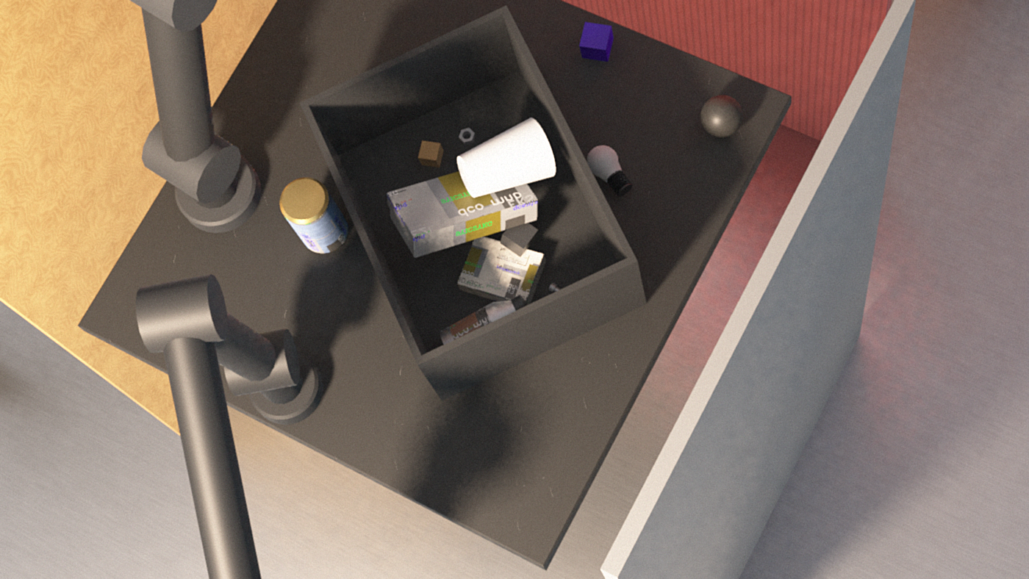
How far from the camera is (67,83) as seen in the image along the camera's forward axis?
2.42 metres

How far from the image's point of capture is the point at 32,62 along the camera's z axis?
232.1 cm

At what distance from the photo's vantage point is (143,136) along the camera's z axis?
2.67 m

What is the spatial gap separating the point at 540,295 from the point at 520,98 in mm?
292

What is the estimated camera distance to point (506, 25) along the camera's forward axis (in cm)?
229.8

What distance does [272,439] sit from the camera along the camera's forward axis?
3296 mm

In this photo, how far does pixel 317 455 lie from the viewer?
3273 millimetres

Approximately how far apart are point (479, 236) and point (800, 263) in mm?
440

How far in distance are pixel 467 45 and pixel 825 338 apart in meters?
0.76

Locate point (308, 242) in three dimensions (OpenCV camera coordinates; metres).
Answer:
(-0.279, -0.063, 2.351)

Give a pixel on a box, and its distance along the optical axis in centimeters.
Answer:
[500,271], 231.0 centimeters

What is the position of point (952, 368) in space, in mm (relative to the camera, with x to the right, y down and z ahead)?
(797, 144, 3160)

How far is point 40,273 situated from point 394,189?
57.2 centimetres

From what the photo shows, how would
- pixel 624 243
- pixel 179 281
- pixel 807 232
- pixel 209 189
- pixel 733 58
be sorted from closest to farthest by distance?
pixel 179 281 < pixel 807 232 < pixel 624 243 < pixel 209 189 < pixel 733 58

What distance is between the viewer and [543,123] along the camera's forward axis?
2401mm

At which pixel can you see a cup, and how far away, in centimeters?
(508, 160), 222.7 centimeters

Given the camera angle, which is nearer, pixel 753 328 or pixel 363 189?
pixel 753 328

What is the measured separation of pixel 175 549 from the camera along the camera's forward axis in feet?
10.67

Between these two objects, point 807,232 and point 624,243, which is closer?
point 807,232
